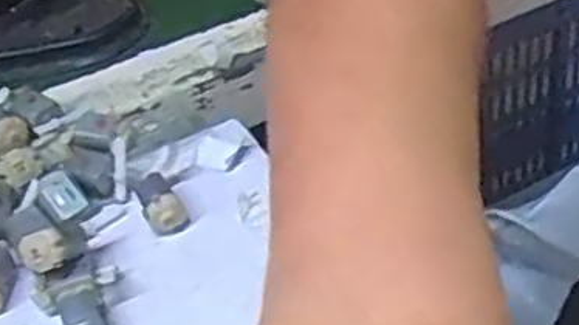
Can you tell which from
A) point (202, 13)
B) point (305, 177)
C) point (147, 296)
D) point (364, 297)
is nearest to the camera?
point (364, 297)

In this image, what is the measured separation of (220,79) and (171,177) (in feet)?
0.244

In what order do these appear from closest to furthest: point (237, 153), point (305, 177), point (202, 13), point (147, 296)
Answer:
point (305, 177) → point (147, 296) → point (237, 153) → point (202, 13)

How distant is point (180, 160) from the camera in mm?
465

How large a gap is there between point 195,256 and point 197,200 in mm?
35

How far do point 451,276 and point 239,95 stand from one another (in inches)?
12.63

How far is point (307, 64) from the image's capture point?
0.275 metres

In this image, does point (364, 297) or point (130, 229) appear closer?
point (364, 297)

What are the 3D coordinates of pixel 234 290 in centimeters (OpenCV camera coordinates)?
(-2.3, 5.4, 39.5)

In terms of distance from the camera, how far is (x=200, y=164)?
0.466 meters

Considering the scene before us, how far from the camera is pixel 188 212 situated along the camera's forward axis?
0.434 m

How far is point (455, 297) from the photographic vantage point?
0.205m

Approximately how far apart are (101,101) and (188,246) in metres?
0.111

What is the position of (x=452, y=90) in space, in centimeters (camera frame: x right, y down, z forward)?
(4.8, -2.1, 26.6)

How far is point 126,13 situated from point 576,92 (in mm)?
798

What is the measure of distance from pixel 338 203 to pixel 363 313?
32 mm

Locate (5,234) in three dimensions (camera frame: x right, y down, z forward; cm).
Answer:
(-13.0, 3.3, 42.7)

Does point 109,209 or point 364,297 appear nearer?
point 364,297

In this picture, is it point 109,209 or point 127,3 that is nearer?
point 109,209

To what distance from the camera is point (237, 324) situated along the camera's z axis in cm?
38.2

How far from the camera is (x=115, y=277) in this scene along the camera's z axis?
0.404 meters

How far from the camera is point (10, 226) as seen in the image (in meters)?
0.426

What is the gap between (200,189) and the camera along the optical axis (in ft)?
1.473
